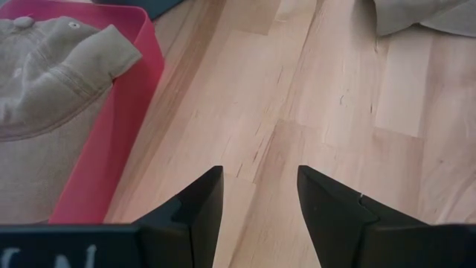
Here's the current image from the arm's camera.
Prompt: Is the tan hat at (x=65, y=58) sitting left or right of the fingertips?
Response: left

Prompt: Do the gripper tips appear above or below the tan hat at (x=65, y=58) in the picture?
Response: Below.

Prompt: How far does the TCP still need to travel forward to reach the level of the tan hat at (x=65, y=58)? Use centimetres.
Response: Approx. 10.2 cm.

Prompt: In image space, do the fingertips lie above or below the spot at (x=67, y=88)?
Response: Below.

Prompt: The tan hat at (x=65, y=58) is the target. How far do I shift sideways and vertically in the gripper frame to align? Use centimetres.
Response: 15.0 cm left, 4.9 cm up.

